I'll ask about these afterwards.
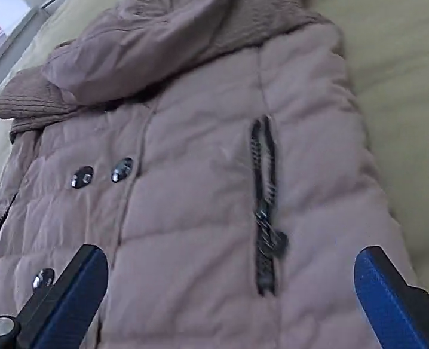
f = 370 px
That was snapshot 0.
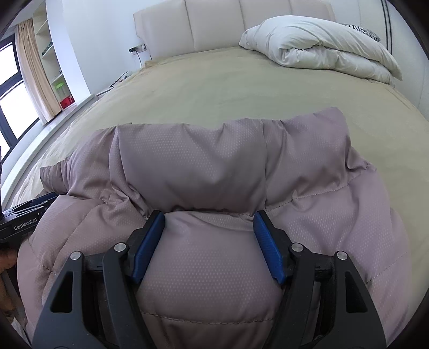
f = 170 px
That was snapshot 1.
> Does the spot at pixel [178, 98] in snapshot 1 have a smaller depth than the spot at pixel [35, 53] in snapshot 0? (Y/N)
Y
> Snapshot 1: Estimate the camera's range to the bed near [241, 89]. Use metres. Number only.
0.332
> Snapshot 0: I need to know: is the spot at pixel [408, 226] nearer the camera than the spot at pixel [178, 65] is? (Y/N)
Y
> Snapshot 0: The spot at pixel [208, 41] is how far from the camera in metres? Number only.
0.369
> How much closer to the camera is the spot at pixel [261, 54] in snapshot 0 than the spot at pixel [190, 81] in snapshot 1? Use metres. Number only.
0.131
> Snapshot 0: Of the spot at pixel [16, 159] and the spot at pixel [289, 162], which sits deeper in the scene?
spot at pixel [16, 159]
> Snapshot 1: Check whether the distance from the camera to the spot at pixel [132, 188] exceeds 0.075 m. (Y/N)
Y
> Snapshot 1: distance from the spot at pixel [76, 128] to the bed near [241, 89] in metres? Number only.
0.520
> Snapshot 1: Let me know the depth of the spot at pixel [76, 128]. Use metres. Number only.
0.408
